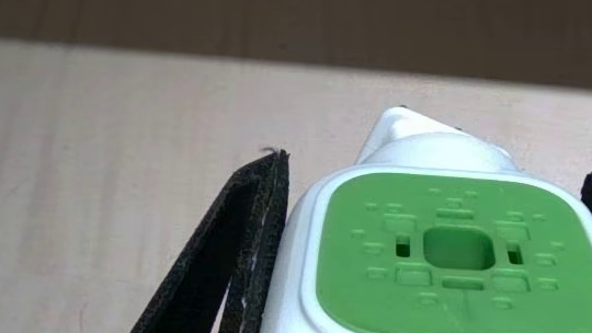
How far does point (372, 121) sit from point (230, 105) (cm)? Looks like 4.4 cm.
Depth reading at point (372, 121) (cm)? Its depth is about 22.2 cm.
Depth reading at point (456, 259) (cm)? It's 7.9 cm away.
In this picture, how far from the camera is point (218, 141) (cm)? The camera is 22.1 cm from point (218, 141).
which of point (447, 144) and point (429, 18) does the camera see from farther away Point (429, 18).
